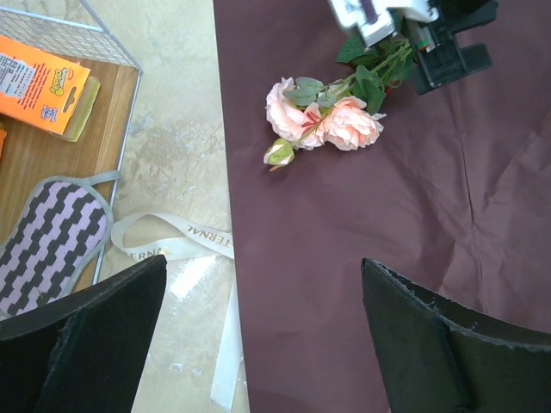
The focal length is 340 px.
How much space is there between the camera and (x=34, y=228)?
335 millimetres

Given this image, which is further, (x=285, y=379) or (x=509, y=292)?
(x=509, y=292)

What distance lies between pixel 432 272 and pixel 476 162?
13.9cm

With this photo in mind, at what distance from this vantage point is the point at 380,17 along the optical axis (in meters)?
0.213

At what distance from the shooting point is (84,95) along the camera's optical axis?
0.339m

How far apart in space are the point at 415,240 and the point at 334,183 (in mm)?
112

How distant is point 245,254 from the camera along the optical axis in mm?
364

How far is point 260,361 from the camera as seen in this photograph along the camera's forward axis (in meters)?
0.354

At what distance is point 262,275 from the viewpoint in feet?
1.192

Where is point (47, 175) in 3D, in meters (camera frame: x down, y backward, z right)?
(-0.036, -0.359, -0.252)

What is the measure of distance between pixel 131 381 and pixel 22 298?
0.301 m

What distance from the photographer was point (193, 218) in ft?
1.229

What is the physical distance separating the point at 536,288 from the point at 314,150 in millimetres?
300

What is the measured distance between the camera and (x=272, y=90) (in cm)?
34.1

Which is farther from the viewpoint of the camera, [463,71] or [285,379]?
[285,379]

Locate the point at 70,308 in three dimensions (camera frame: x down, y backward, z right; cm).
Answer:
(2.6, -8.7, -5.5)

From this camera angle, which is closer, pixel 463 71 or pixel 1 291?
pixel 463 71

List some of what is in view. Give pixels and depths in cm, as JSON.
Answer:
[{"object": "striped cloth", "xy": [52, 245], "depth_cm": 33.5}, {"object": "loose cream ribbon", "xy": [185, 241], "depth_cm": 36.7}]
